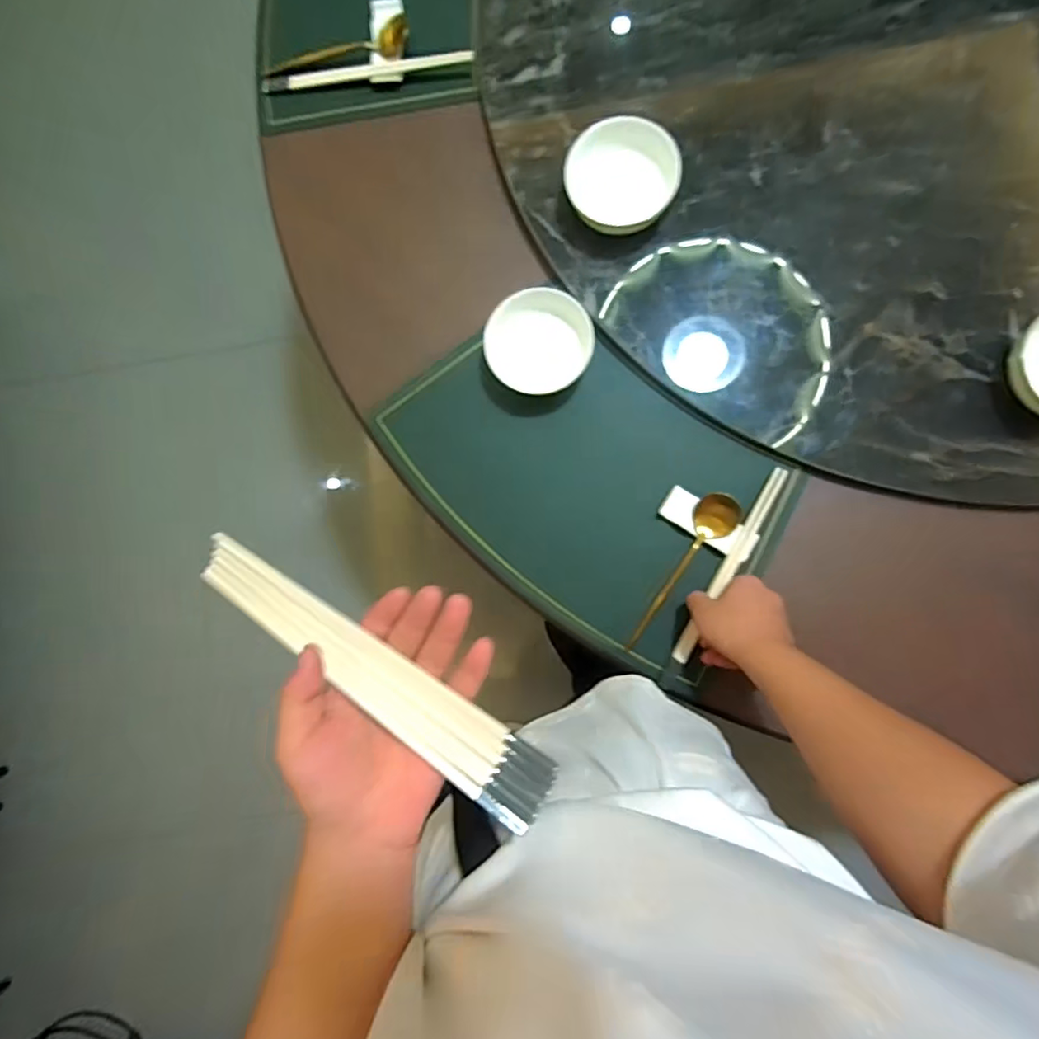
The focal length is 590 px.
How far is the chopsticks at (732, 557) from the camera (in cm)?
63.4
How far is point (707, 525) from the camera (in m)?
0.637
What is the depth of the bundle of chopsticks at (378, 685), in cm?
37.8
